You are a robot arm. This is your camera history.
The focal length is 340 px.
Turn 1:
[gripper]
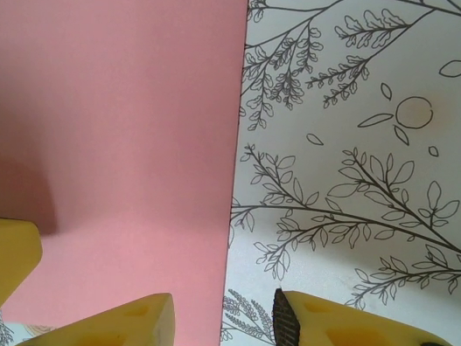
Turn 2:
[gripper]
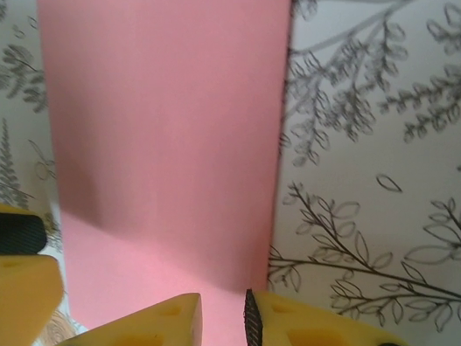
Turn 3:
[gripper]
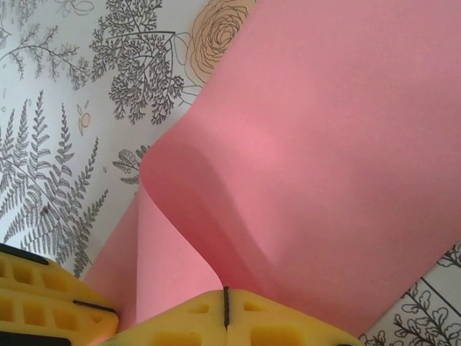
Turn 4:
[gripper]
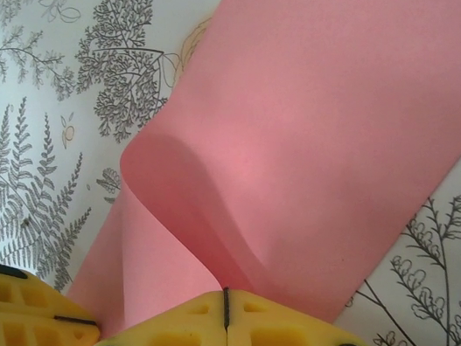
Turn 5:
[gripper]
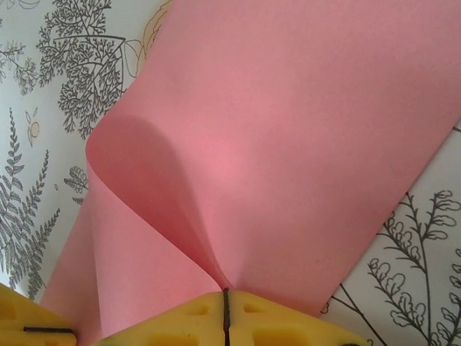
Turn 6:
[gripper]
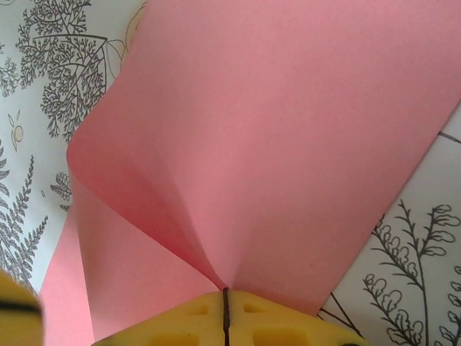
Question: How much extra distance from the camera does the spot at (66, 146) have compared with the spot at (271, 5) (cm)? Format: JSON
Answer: {"answer_cm": 4.8}

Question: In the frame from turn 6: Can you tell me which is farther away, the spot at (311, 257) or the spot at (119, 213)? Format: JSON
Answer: {"answer": "spot at (119, 213)"}

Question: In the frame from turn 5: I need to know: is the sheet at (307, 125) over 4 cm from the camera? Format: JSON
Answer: {"answer": true}

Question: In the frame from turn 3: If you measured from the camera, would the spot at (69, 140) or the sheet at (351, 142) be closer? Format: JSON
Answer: {"answer": "sheet at (351, 142)"}

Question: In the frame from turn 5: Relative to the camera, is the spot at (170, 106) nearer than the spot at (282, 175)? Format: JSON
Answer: {"answer": false}

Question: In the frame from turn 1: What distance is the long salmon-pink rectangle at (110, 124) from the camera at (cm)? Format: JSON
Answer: {"answer_cm": 12.7}

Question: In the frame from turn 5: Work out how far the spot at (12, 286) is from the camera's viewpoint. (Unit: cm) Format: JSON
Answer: {"answer_cm": 16.3}

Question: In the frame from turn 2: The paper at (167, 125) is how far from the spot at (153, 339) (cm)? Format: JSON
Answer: {"answer_cm": 5.9}

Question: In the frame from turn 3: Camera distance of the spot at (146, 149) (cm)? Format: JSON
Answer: {"answer_cm": 14.7}

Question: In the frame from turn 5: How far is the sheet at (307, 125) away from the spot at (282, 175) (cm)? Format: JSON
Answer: {"answer_cm": 1.4}

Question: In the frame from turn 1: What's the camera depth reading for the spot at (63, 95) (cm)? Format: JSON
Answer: {"answer_cm": 12.8}

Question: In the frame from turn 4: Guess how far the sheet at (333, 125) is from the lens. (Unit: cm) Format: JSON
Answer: {"answer_cm": 9.9}

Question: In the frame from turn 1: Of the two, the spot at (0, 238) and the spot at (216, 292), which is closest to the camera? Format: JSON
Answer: {"answer": "spot at (0, 238)"}

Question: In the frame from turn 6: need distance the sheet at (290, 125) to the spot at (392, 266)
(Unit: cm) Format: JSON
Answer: {"answer_cm": 4.0}

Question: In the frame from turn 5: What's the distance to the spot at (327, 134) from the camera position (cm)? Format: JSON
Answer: {"answer_cm": 8.5}

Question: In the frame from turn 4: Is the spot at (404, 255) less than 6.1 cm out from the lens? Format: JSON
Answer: {"answer": false}

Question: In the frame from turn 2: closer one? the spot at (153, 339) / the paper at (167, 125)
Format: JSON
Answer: {"answer": "spot at (153, 339)"}

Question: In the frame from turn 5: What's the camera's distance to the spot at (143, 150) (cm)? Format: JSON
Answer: {"answer_cm": 11.4}

